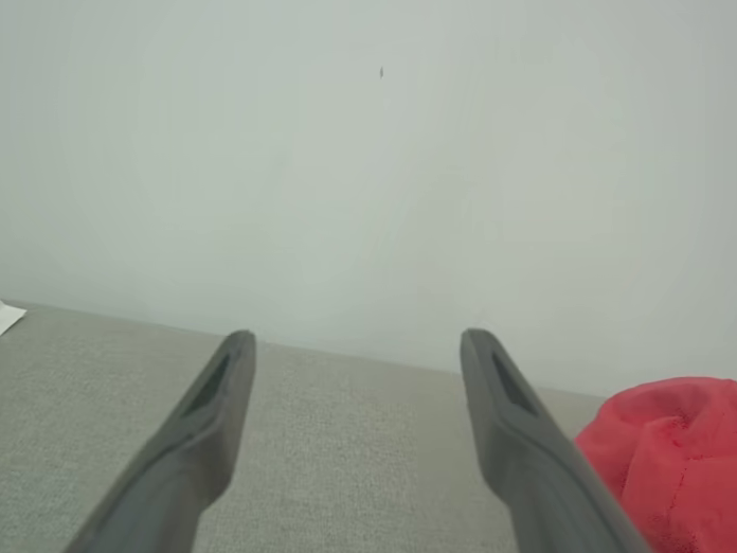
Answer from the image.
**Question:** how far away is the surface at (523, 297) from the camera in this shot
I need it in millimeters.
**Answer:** 634

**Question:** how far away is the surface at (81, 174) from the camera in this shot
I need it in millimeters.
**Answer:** 537

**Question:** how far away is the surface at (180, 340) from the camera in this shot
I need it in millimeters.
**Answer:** 415

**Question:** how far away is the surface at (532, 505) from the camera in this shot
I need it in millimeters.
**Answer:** 70

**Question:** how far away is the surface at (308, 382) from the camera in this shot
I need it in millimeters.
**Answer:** 393

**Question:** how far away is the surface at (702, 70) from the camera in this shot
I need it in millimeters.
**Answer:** 571

